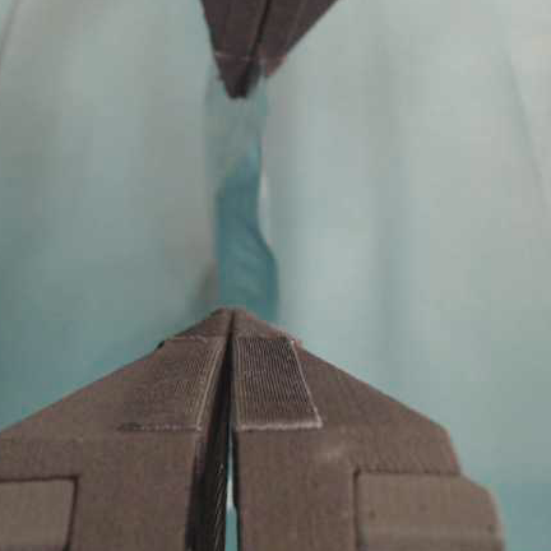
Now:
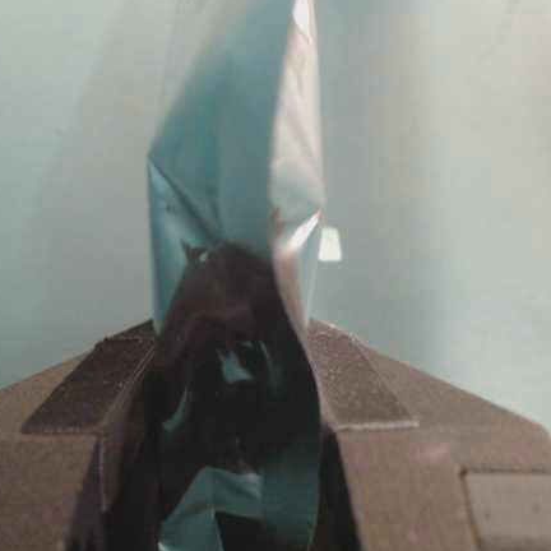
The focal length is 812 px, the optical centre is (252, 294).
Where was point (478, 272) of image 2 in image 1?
[339, 245]
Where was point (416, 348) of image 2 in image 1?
[306, 284]
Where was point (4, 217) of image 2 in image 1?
[116, 236]
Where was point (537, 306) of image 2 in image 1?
[366, 260]
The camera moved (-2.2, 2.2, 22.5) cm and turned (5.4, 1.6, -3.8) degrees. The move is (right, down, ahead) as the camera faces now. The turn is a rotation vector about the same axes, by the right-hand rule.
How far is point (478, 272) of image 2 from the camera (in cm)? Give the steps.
Match in image 1: (339, 245)
Lens distortion: small
Without the rotation = (339, 245) rotated by (-5.4, -1.6, 3.8) degrees = (317, 327)
Shift in x = 317 - 478 = -161 px
Pixels from centre = 317 - 252 = 65 px
Depth = (focal length * move right - pixels from centre * move ahead) / shift = (812 * (-2.2) - 65 * 22.5) / (-161) = (-1786.4 - 1462.5) / (-161) = -3248.9 / (-161) = 20.2 cm
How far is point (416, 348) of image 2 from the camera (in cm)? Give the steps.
Match in image 1: (306, 284)
Lens distortion: small
Without the rotation = (306, 284) rotated by (-5.4, -1.6, 3.8) degrees = (281, 363)
Shift in x = 281 - 416 = -135 px
Pixels from centre = 281 - 252 = 29 px
Depth = (focal length * move right - pixels from centre * move ahead) / shift = (812 * (-2.2) - 29 * 22.5) / (-135) = (-1786.4 - 652.5) / (-135) = -2438.9 / (-135) = 18.1 cm
